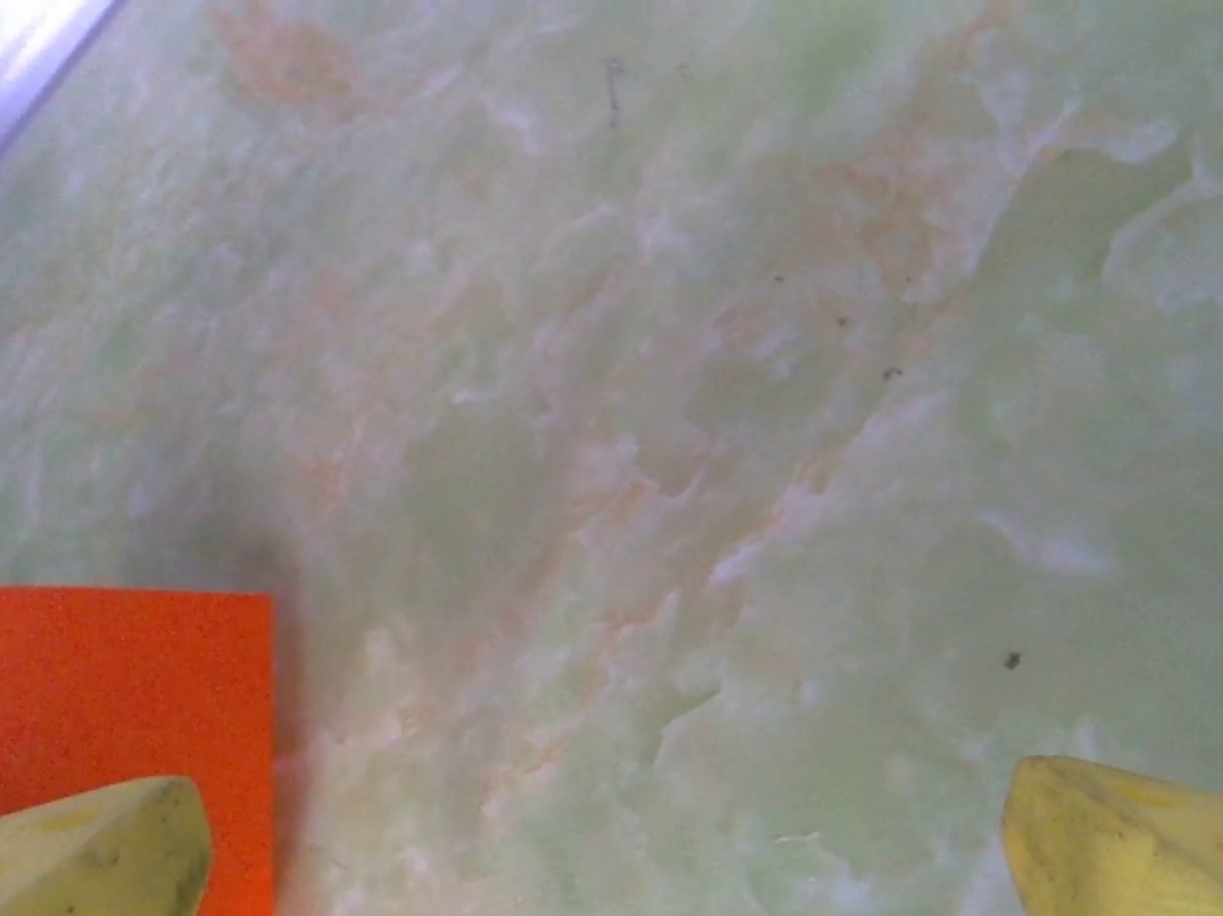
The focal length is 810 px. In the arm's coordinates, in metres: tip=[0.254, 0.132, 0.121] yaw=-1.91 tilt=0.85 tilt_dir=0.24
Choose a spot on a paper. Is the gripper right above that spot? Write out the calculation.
Paper: at (89, 700)
Where the gripper would land: (856, 747)
Gap right in the picture ≈ -0.191 m
Gap up in the picture ≈ 0.013 m
Picture right, in the arm's axes = (cos(yaw), sin(yaw)) = (cos(-1.91), sin(-1.91)) = (-0.333, -0.943)
Picture up, in the arm's axes = (-sin(yaw), cos(yaw)) = (0.943, -0.333)
Move = gap right × picture right + gap up × picture up = -0.191 × (-0.333, -0.943) + 0.013 × (0.943, -0.333) = (0.076, 0.176) m
New position = tip + move = (0.254, 0.132) + (0.076, 0.176) = (0.330, 0.308) m
Length of the move = √(0.076² + 0.176²) = 0.192 m
Lined up (within 0.02 m)? 0.192 ≥ 0.02, so no
